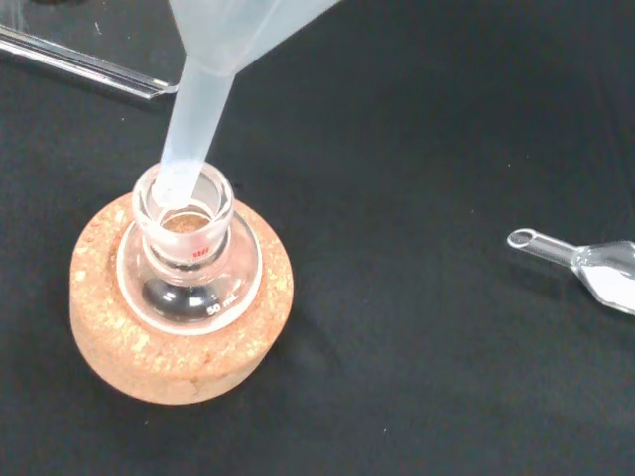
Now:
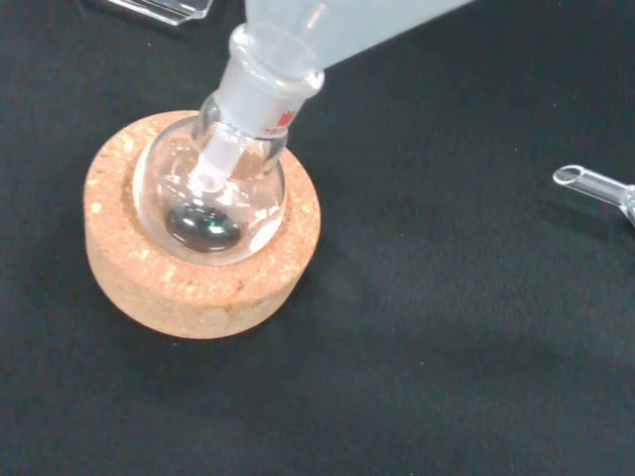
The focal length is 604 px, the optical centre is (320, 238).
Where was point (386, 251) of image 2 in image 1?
[351, 318]
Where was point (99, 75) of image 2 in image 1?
[74, 152]
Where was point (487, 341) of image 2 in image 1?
[447, 405]
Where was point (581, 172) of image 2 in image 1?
[533, 235]
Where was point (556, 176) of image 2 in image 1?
[510, 239]
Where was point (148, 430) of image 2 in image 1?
out of view
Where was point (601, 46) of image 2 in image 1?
[553, 106]
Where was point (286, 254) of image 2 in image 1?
[255, 329]
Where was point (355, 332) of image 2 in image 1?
[322, 402]
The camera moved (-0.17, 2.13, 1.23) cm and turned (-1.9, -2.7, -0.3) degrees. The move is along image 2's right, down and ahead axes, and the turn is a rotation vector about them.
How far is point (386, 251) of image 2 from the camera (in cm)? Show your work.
Same point in image 1: (351, 318)
Lens distortion: small
Corrected for the turn = (351, 318) rotated by (1.9, 2.7, 0.3) degrees = (379, 298)
Parallax in y = 298 - 251 = 47 px
Pixels from centre = 298 - 238 = 60 px
Depth = (focal length * move down - pixels from centre * move ahead) / parallax = (604 * 2.13 - 60 * 1.23) / 47 = (1286.52 - 73.8) / 47 = 1212.72 / 47 = 25.8 cm
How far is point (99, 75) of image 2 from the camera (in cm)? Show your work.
Same point in image 1: (74, 152)
Lens distortion: small
Corrected for the turn = (74, 152) rotated by (1.9, 2.7, 0.3) degrees = (106, 132)
Parallax in y = 132 - 75 = 57 px
Pixels from centre = 132 - 238 = -106 px
Depth = (focal length * move down - pixels from centre * move ahead) / parallax = (604 * 2.13 - (-106) * 1.23) / 57 = (1286.52 - (-130.38)) / 57 = 1416.9 / 57 = 24.9 cm
